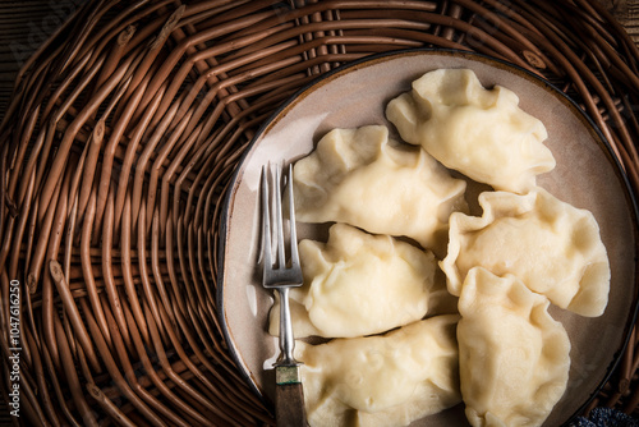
| the fork tine located at (266,223) real-world length | 55 millimetres |
| the dumpling located at (376,186) real-world length | 91 millimetres |
| the fork tine located at (266,223) width across | 4 millimetres |
| camera depth of the fork tine located at (266,223) | 400 millimetres |
| the dumpling located at (376,186) grasp width | 54 millimetres |
| the dumpling located at (376,186) camera depth | 396 millimetres |
